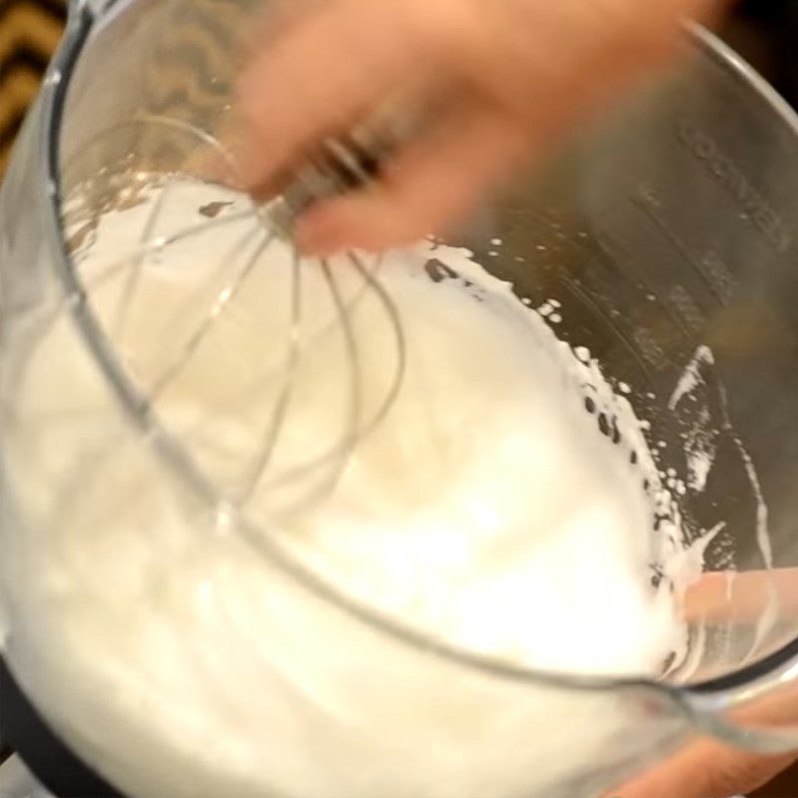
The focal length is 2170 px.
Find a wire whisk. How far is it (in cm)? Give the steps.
Pixel: (233, 310)
Edge pixels: (114, 128), (341, 472)
Apparent size = sqrt((341 - 114)^2 + (472 - 128)^2) = 412 px
True size: about 9.5 cm
Depth = focal length * true size / apparent size = 2170 * 9.5 / 412 = 50.0 cm
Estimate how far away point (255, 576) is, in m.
0.388
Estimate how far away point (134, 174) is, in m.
0.503
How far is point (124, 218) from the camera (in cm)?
50.8
